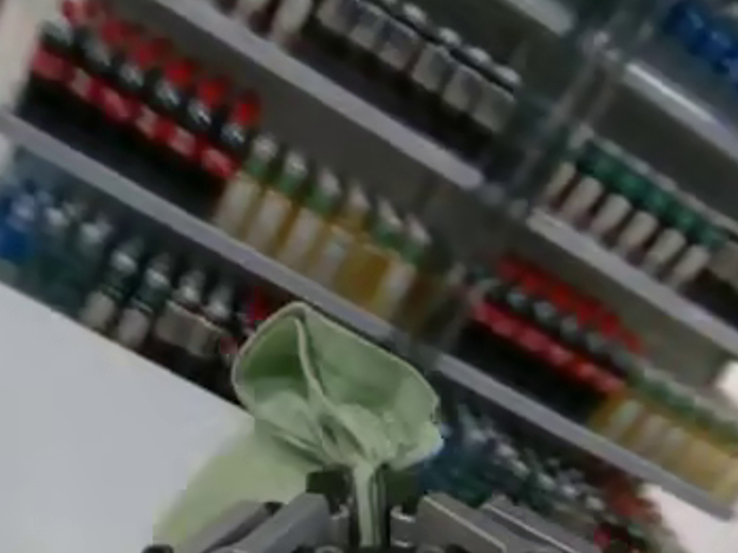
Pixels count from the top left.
**Question:** How far does the camera sit from the spot at pixel (138, 191)? Answer in a sentence.
**Answer:** The distance between the lens and the spot at pixel (138, 191) is 134cm.

**Question:** How far does the camera sit from the spot at pixel (700, 255)? Answer in a sentence.
**Answer:** The distance between the lens and the spot at pixel (700, 255) is 158cm.

**Question:** How far does the camera sit from the spot at pixel (276, 185)? Answer in a sentence.
**Answer:** The distance between the lens and the spot at pixel (276, 185) is 142cm.

**Question:** How far does the camera sit from the spot at pixel (32, 102)? Answer in a sentence.
**Answer:** The distance between the lens and the spot at pixel (32, 102) is 132cm.

**Question:** How far does the camera sit from the spot at pixel (548, 193)? Answer in a sentence.
**Answer:** The distance between the lens and the spot at pixel (548, 193) is 150cm.

**Question:** How far does the camera sit from the spot at pixel (32, 132)? Answer in a sentence.
**Answer:** The distance between the lens and the spot at pixel (32, 132) is 130cm.

**Question:** Can you tell how far the spot at pixel (454, 479) is from the camera? Answer in a sentence.
**Answer:** The spot at pixel (454, 479) is at a depth of 161cm.

